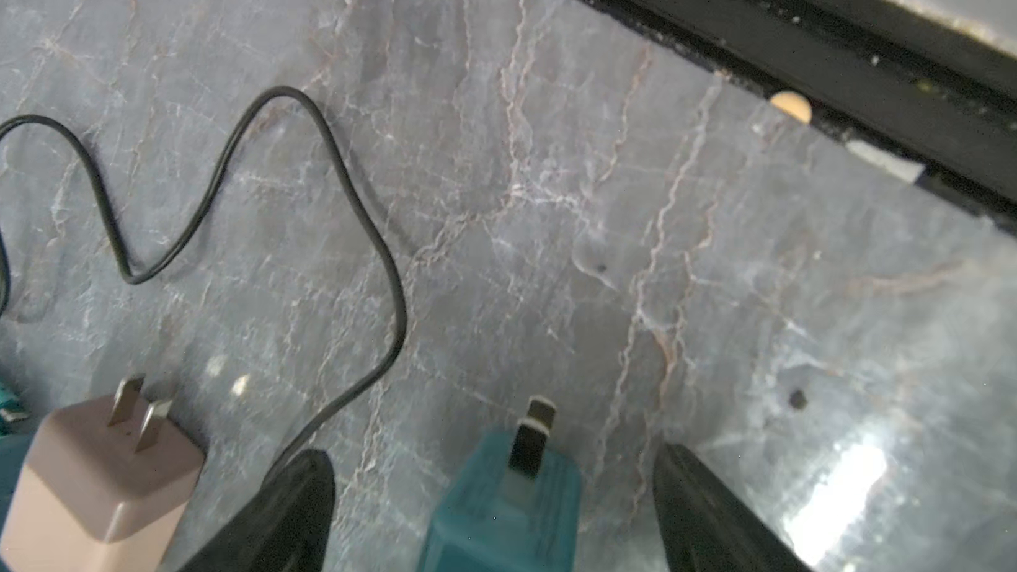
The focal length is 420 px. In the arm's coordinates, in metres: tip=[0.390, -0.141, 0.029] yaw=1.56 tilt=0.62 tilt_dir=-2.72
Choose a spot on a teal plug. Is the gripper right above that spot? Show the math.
Teal plug: at (497, 524)
Spot straight below the gripper: (487, 466)
Error right in the picture ≈ 0.006 m
Error up in the picture ≈ -0.003 m
Picture right, in the arm's axes = (cos(yaw), sin(yaw)) = (cos(1.56), sin(1.56)) = (0.011, 1.000)
Picture up, in the arm's axes = (-sin(yaw), cos(yaw)) = (-1.000, 0.011)
Move = error right × picture right + error up × picture up = 0.006 × (0.011, 1.000) + (-0.003) × (-1.000, 0.011) = (0.003, 0.006) m
Goal = tip + move = (0.390, -0.141) + (0.003, 0.006) = (0.393, -0.135) m
Distance to move = √(0.003² + 0.006²) = 0.007 m
Lined up (within 0.02 m)? 0.007 < 0.02, so yes
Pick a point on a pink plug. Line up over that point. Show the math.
Pink plug: at (103, 491)
Spot straight below the gripper: (487, 466)
Error right in the picture ≈ -0.107 m
Error up in the picture ≈ -0.015 m
Picture right, in the arm's axes = (cos(yaw), sin(yaw)) = (cos(1.56), sin(1.56)) = (0.011, 1.000)
Picture up, in the arm's axes = (-sin(yaw), cos(yaw)) = (-1.000, 0.011)
Move = error right × picture right + error up × picture up = -0.107 × (0.011, 1.000) + (-0.015) × (-1.000, 0.011) = (0.014, -0.107) m
Goal = tip + move = (0.390, -0.141) + (0.014, -0.107) = (0.404, -0.248) m
Distance to move = √(0.014² + (-0.107)²) = 0.108 m
Lined up before moving (within 0.02 m)? 0.108 ≥ 0.02, so no
